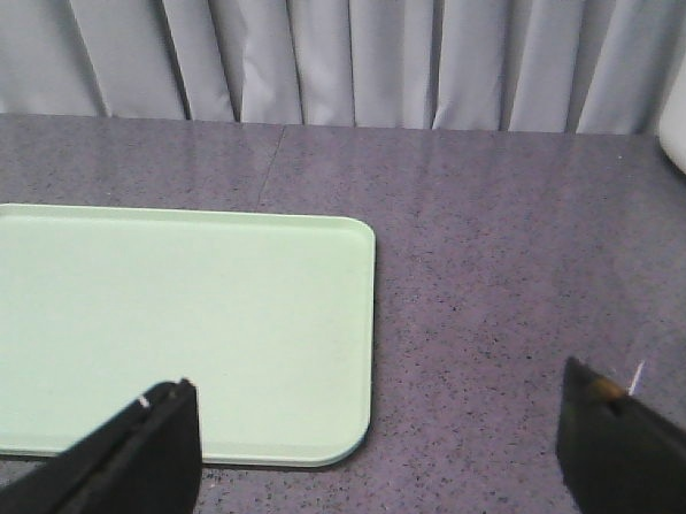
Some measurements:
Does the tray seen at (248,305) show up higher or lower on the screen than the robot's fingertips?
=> Higher.
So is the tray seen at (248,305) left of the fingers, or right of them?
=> Left.
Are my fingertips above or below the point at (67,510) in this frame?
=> Above.
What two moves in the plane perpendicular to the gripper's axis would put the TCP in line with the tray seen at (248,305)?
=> 0.096 m to the left, 0.116 m down.
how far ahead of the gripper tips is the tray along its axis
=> Around 0.306 m.
